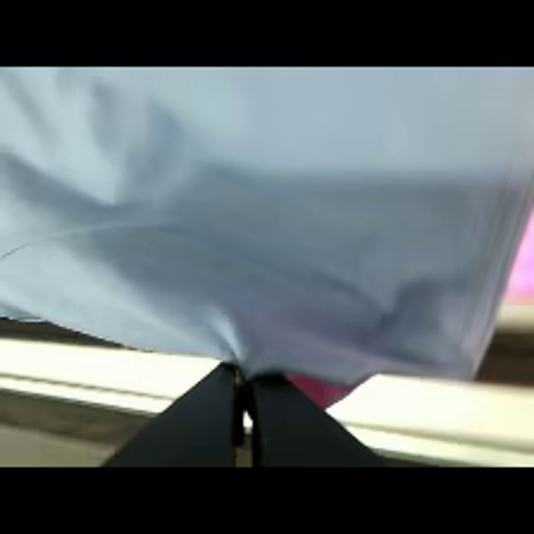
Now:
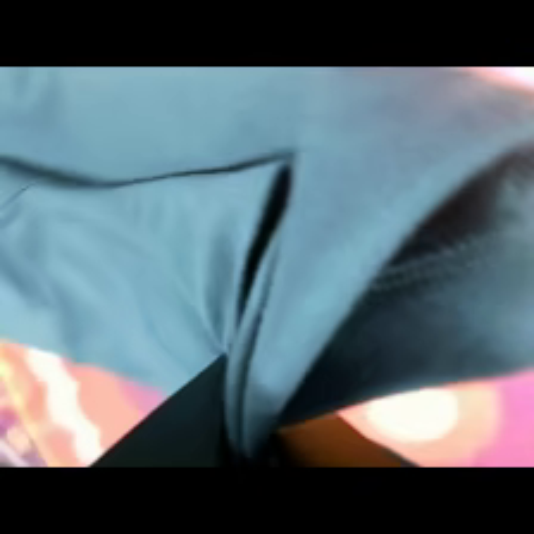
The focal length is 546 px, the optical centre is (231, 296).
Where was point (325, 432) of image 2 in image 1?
on the gripper
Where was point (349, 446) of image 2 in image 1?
on the gripper
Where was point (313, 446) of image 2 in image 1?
on the gripper
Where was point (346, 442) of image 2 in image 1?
on the gripper
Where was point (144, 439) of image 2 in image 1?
on the gripper
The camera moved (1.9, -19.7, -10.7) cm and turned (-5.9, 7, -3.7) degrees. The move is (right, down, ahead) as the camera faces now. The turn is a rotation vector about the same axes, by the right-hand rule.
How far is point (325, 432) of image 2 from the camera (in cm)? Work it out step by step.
Match in image 1: it moves with the camera, so can't triangulate
Estimated depth ≈ 11.3 cm
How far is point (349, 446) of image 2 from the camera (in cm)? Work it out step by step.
Match in image 1: it moves with the camera, so can't triangulate
Estimated depth ≈ 10.6 cm
